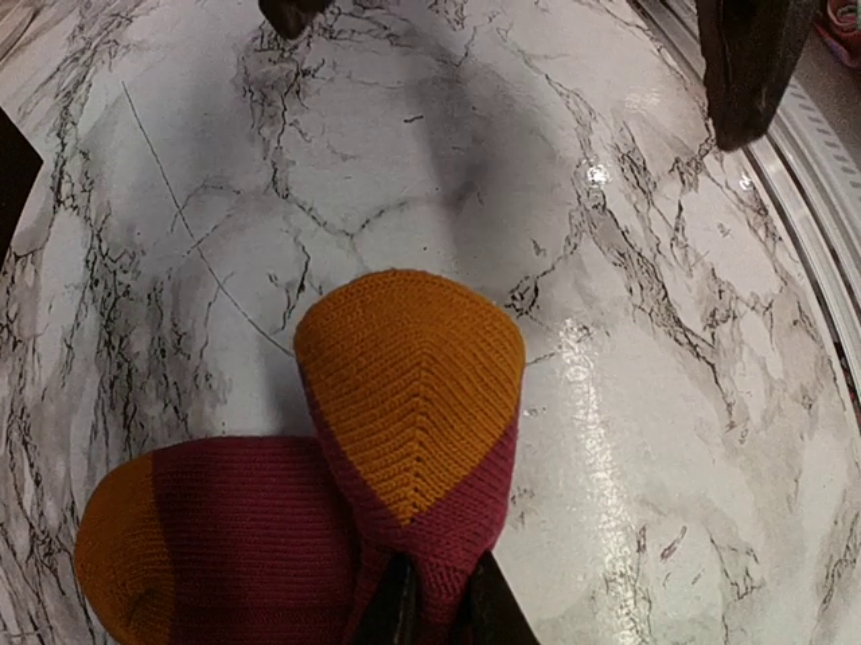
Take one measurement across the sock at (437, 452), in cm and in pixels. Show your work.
Actual size ≈ 3.8 cm
Opposite edges: (332, 471), (515, 438)
Size in the image = √((515 - 332)² + (471 - 438)²) = 186 px
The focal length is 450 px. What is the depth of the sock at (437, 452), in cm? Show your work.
Distance = focal length · actual size / size in the image = 450 · 3.8 / 186 = 9.2 cm
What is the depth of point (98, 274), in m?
0.133
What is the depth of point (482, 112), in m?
0.167
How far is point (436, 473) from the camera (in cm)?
8.1
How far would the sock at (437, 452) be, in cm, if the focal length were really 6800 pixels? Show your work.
Distance = focal length · actual size / size in the image = 6800 · 3.8 / 186 = 138.9 cm
